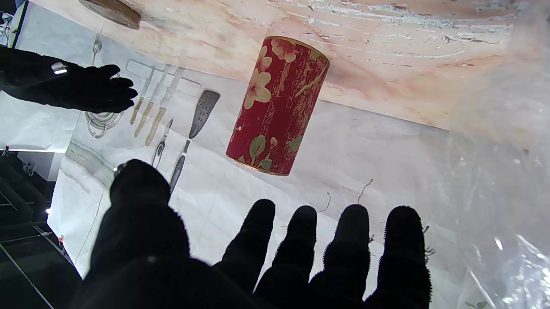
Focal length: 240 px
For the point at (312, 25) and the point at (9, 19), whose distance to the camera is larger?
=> The point at (9, 19).
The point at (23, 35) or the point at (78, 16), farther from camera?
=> The point at (23, 35).
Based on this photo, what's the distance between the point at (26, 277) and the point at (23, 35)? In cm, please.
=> 248.0 centimeters.
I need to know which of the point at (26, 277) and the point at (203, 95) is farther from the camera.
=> The point at (26, 277).
